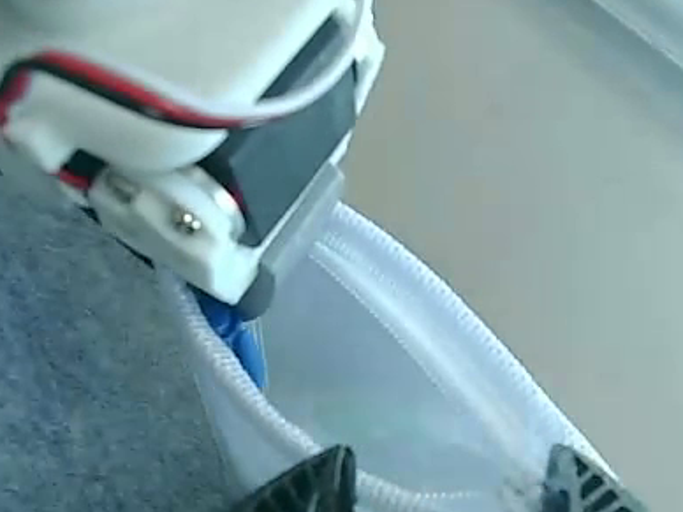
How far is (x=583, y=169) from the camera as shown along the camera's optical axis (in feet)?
1.64

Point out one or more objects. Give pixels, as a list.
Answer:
- pouch [398, 403]

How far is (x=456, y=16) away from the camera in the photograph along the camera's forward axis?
1.896 feet

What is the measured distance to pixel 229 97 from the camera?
110 millimetres

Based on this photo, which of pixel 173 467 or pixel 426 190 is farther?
pixel 426 190

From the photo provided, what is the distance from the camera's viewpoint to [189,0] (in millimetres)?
115

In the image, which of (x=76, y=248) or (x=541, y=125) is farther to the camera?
(x=541, y=125)

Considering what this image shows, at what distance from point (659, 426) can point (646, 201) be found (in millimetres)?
136

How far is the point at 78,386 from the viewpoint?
34.7cm

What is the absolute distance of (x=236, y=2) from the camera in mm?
114

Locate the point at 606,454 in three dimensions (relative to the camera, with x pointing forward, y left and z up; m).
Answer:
(0.479, -0.166, -0.125)

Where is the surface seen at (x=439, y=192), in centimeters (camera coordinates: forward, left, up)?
(58.2, -7.2, 4.7)

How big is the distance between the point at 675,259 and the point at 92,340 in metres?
0.32

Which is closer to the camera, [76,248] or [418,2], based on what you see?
[76,248]

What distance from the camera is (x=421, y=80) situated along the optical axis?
599 mm

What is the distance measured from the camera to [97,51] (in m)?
0.11

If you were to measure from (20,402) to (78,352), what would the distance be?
0.04 metres

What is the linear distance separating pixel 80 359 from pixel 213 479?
0.261 feet
